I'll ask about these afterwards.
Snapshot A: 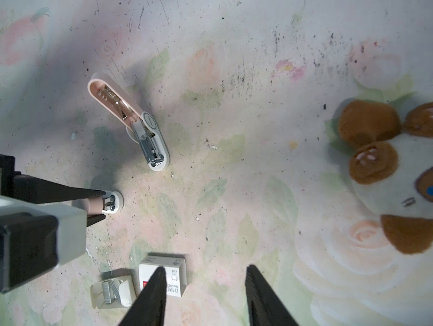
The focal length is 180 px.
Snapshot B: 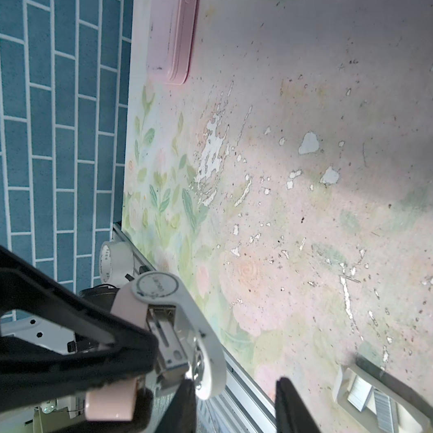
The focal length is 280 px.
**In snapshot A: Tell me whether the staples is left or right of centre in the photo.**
left

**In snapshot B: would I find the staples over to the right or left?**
right

